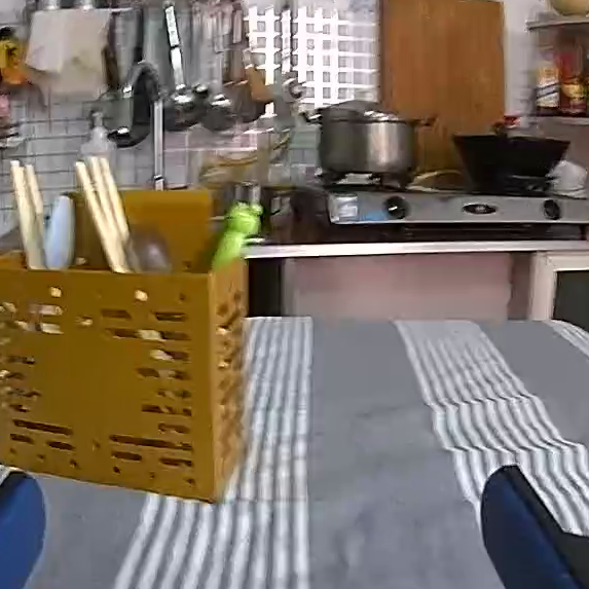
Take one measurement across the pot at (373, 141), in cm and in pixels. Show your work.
Physical span ≈ 16.4 cm
Edges: (369, 102), (369, 174)
Span in the image = 174 - 102 = 72 px
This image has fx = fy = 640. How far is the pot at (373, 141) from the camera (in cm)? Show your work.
Depth = focal length × physical span / span in the image = 640 × 16.4 / 72 = 145.8 cm
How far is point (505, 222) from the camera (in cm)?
135.9
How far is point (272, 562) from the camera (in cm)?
28.1
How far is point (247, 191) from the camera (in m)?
1.634
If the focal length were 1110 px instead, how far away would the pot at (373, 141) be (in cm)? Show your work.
Depth = focal length × physical span / span in the image = 1110 × 16.4 / 72 = 252.8 cm
